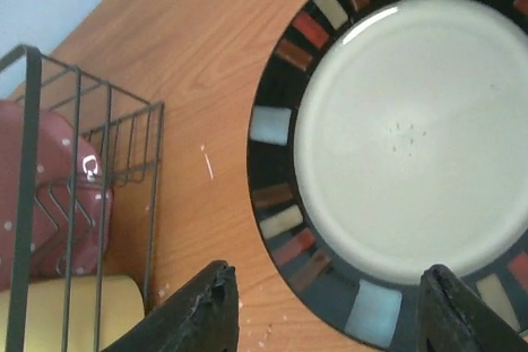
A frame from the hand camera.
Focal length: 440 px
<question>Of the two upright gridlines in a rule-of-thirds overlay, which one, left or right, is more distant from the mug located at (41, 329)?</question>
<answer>right</answer>
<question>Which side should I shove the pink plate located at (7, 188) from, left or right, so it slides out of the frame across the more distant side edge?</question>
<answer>left</answer>
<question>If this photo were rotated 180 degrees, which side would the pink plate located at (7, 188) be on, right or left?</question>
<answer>right</answer>
